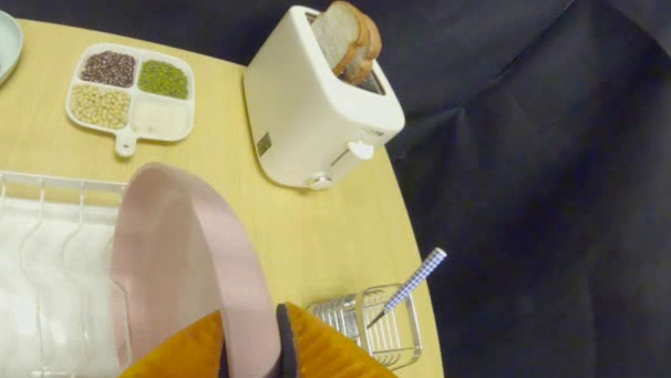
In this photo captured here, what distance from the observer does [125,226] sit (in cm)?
22.3

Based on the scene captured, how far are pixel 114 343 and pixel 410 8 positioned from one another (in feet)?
2.501

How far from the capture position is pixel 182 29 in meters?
0.509

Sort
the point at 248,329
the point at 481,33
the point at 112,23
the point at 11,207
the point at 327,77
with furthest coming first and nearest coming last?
1. the point at 481,33
2. the point at 112,23
3. the point at 327,77
4. the point at 11,207
5. the point at 248,329

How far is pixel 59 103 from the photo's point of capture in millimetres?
315

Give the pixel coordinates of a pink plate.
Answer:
(182, 251)

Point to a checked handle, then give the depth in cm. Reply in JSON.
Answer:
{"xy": [414, 282], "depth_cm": 33.6}

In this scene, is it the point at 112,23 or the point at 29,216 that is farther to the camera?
the point at 112,23

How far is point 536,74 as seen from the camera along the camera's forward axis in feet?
2.543

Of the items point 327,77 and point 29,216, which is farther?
point 327,77

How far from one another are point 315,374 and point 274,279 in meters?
0.302

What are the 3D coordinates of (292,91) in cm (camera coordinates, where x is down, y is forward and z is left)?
(-12.4, 38.3, 4.5)

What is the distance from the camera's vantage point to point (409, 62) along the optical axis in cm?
76.1

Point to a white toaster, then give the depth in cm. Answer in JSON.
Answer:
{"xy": [315, 105], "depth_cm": 35.5}

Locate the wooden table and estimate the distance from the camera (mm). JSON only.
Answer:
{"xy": [303, 238], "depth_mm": 441}

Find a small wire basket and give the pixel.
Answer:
(388, 327)

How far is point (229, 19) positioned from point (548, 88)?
2.515 ft

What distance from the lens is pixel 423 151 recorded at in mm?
1067

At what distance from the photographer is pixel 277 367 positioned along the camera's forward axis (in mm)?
102

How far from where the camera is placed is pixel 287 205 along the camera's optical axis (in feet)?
1.488

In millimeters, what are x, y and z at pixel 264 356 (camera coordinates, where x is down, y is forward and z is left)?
(62, 102, 20)

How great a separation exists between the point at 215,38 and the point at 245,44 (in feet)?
0.190
